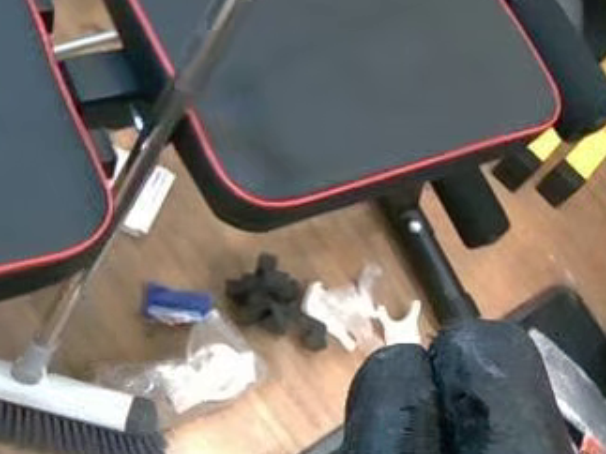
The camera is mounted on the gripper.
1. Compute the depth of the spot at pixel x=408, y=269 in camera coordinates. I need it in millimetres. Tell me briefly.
The camera is separated from the spot at pixel x=408, y=269 by 1026 mm.
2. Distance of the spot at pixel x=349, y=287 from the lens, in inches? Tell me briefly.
Measured from the camera, the spot at pixel x=349, y=287 is 38.5 in away.
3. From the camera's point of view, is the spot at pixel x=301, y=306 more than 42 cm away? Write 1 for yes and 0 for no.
1
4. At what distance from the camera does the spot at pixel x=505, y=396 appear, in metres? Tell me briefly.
In camera coordinates, the spot at pixel x=505, y=396 has a depth of 0.076 m.
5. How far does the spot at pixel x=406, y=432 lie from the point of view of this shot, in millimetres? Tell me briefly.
Along the camera's viewing axis, the spot at pixel x=406, y=432 is 75 mm out.
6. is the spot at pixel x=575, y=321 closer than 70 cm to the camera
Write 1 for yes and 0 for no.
0
